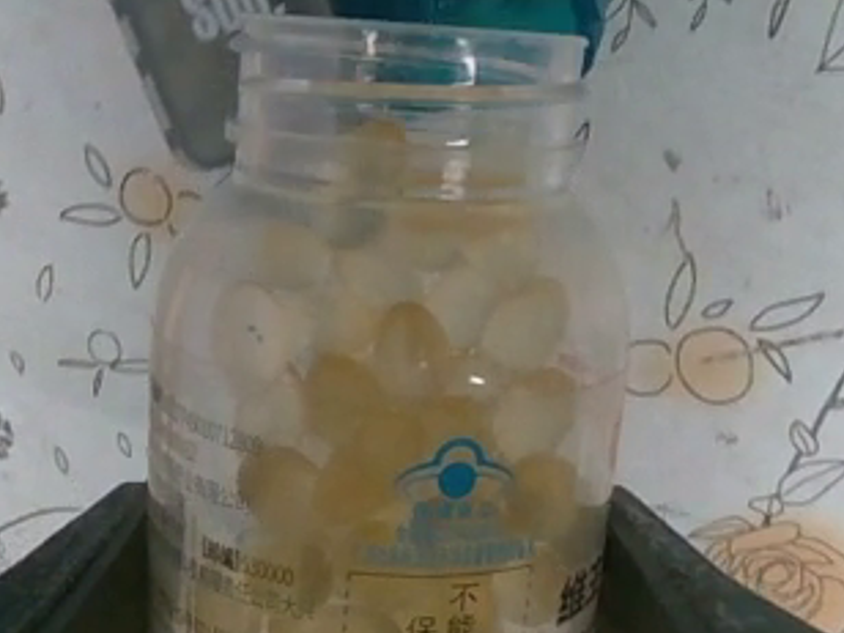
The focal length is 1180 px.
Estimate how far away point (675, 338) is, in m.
0.172
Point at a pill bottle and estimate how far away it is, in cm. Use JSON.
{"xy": [387, 363], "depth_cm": 10.3}
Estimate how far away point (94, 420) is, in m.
0.215
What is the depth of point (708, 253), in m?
0.164
